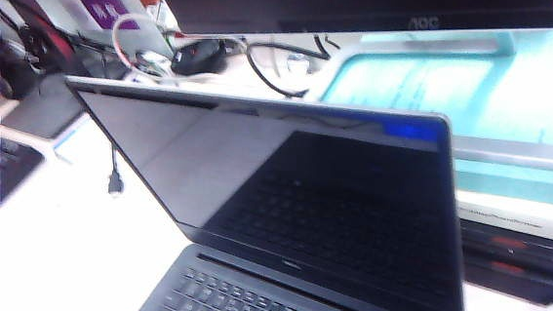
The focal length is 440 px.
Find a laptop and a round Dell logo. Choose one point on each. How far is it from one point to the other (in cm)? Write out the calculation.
Laptop: pixel (315, 277), depth ~ 41.4 cm
Round Dell logo: pixel (419, 23), depth ~ 33.3 cm
Offset across the image ~ 21.7 cm
Depth offset = 41.4 - 33.3 = 8.1 cm
Total distance = sqrt(offset across the image**2 + depth offset**2) = sqrt(21.7**2 + 8.1**2) = 23.2 cm
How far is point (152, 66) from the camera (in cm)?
81.1
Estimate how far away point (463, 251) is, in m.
0.38
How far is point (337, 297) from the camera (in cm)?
41.2
